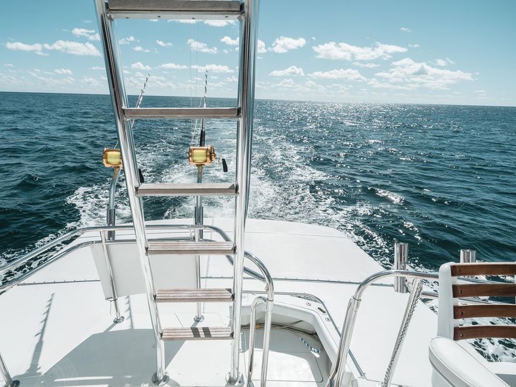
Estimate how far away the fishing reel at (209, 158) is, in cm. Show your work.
Edge pixels: (188, 152), (226, 160)
True span ~ 22.9 cm
Span in the image = sqrt((226 - 188)**2 + (160 - 152)**2) = 39 px
Focal length ~ 310 px
Distance from the camera = focal length * true span / span in the image = 310 * 22.9 / 39 = 182.0 cm
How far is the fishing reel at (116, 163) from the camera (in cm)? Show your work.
Edge pixels: (102, 157), (144, 177)
True span ~ 31.9 cm
Span in the image = sqrt((144 - 102)**2 + (177 - 157)**2) = 47 px
Distance from the camera = focal length * true span / span in the image = 310 * 31.9 / 47 = 210.4 cm
